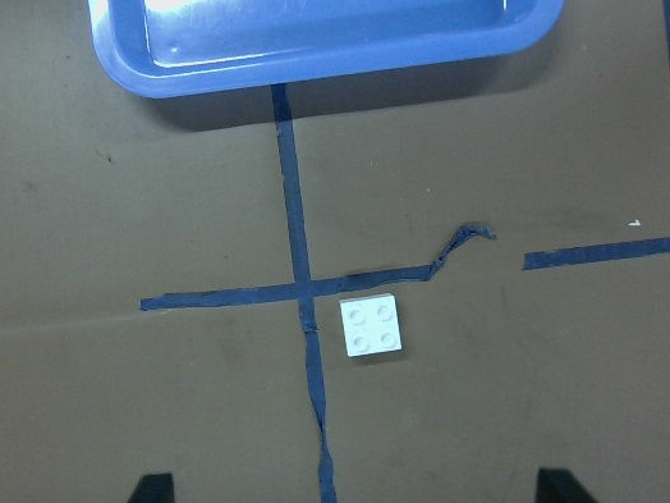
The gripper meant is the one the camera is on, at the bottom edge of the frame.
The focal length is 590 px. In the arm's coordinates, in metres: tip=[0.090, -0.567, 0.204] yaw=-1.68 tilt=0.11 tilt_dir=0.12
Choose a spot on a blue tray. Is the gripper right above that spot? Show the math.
Blue tray: at (179, 28)
Where the gripper would land: (338, 369)
Gap right in the image ~ -0.092 m
Gap up in the image ~ 0.210 m
Image right, in the arm's axes = (cos(yaw), sin(yaw)) = (cos(-1.68), sin(-1.68)) = (-0.109, -0.994)
Image up, in the arm's axes = (-sin(yaw), cos(yaw)) = (0.994, -0.109)
Move = gap right * image right + gap up * image up = -0.092 * (-0.109, -0.994) + 0.210 * (0.994, -0.109) = (0.219, 0.069) m
Target = tip + move = (0.090, -0.567) + (0.219, 0.069) = (0.309, -0.498) m
Distance to move = sqrt(0.219**2 + 0.069**2) = 0.230 m
Lined up (within 0.02 m)? 0.230 >= 0.02, so no
